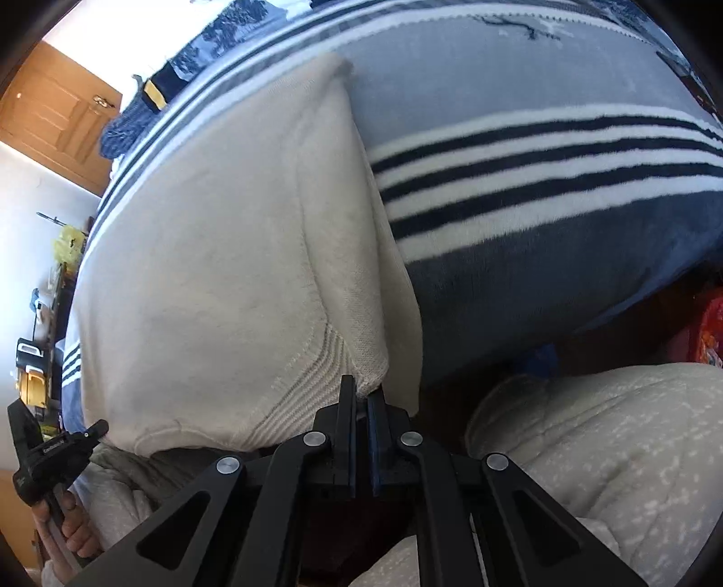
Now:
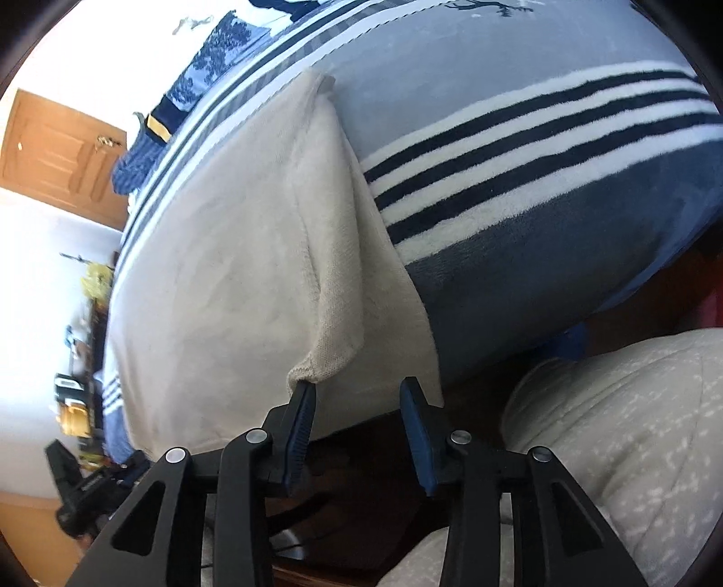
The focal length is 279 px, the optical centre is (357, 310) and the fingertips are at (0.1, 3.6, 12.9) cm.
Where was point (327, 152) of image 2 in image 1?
[337, 138]
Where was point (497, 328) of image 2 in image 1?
[489, 338]
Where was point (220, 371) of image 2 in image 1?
[190, 355]
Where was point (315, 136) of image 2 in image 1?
[324, 120]
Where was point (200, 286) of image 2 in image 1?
[177, 262]
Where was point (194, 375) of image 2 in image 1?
[161, 356]
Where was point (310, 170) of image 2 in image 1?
[316, 154]
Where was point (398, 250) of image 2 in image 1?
[400, 248]
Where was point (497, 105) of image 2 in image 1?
[512, 122]
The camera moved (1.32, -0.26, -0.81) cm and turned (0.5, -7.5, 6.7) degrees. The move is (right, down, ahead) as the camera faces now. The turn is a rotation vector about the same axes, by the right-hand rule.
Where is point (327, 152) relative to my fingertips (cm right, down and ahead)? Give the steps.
In image 1: (337, 138)
Lens distortion: too large to triangulate
Depth by eye ≈ 16.1 cm
Right of the camera ≈ -1.9 cm
Down from the camera ≈ -10.4 cm
From the fingertips = (right, down, depth) - fingertips = (-1.9, -10.4, 16.1) - (0.1, 3.6, 12.9) = (-2.0, -14.0, 3.2) cm
Between the fingers? no
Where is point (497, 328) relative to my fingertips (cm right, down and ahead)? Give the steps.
In image 1: (489, 338)
Lens distortion: small
Without the rotation = (489, 338) rotated by (-0.5, 7.5, -6.7) degrees = (540, 324)
Parallax in x = 540 - 497 = 43 px
Pixels from centre = 540 - 357 = 183 px
Depth = (focal length * move right - pixels from centre * move ahead) / parallax = (279 * 1.32 - 183 * (-0.81)) / 43 = (368.28 - (-148.23)) / 43 = 516.51 / 43 = 12.0 cm
Right of the camera ≈ 6.7 cm
Down from the camera ≈ 0.9 cm
From the fingertips = (right, down, depth) - fingertips = (6.7, 0.9, 12.0) - (0.1, 3.6, 12.9) = (6.6, -2.7, -0.9) cm
Between the fingers? no
